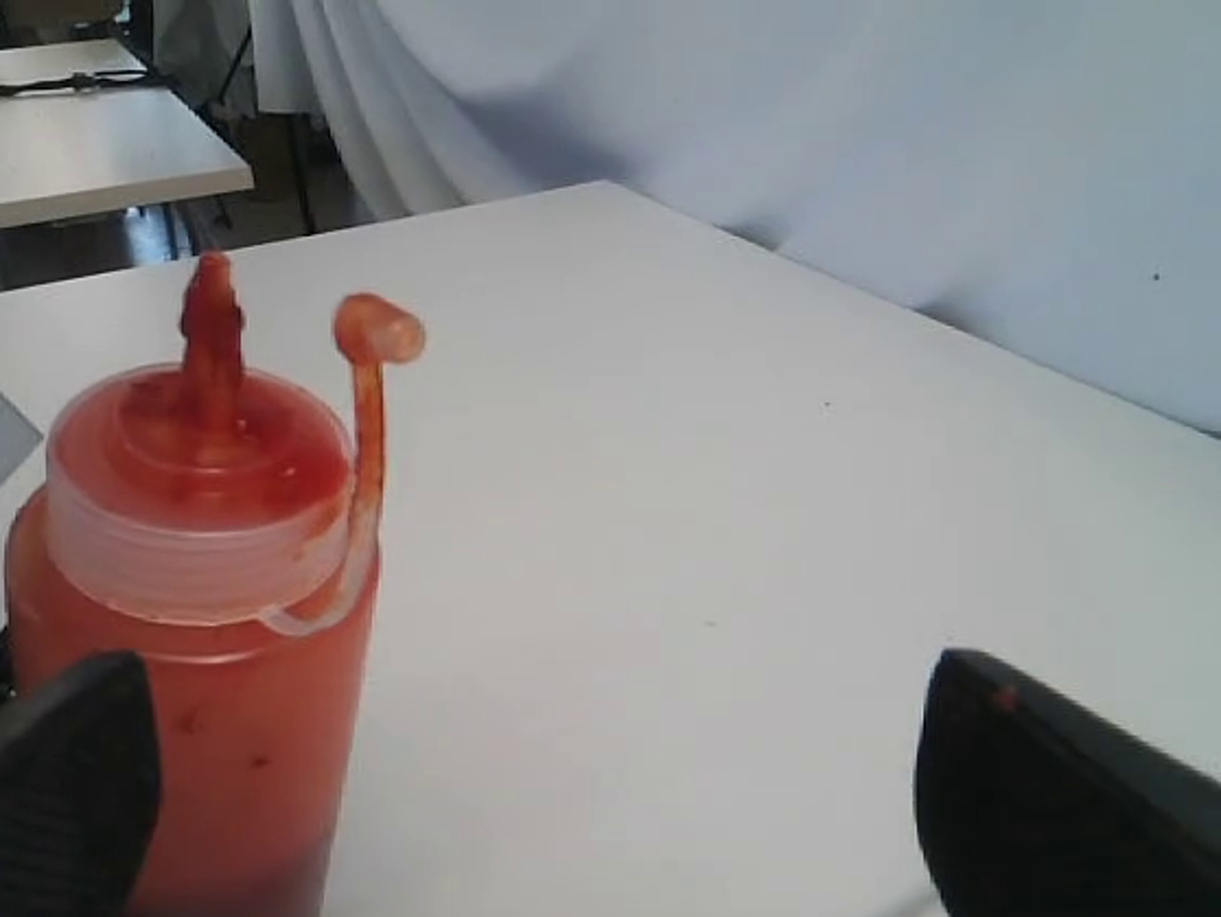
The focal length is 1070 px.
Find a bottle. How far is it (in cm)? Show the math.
Location: (198, 530)
Opposite edges: (6, 603), (361, 667)
Size in the image = √((361 - 6)² + (667 - 603)²) = 361 px
True size ≈ 6.7 cm
Distance = focal length · true size / size in the image = 1070 · 6.7 / 361 = 19.9 cm
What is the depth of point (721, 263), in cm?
78.5
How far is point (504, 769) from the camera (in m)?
0.367
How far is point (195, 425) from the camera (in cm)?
18.8
